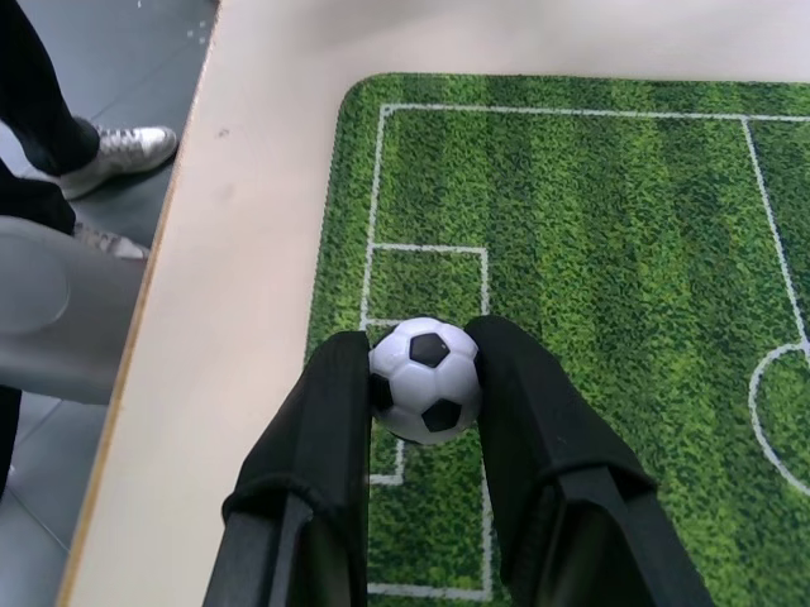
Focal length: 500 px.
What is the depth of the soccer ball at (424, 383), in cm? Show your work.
Physical span ≈ 2.2 cm
Endpoints: (422, 317), (427, 444)
Span in pixels = √((427 − 422)² + (444 − 317)²) = 127 px
Distance = focal length × physical span / span in pixels = 500 × 2.2 / 127 = 8.7 cm
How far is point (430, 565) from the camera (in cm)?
10.0
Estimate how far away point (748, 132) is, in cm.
13.5
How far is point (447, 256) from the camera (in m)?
0.13
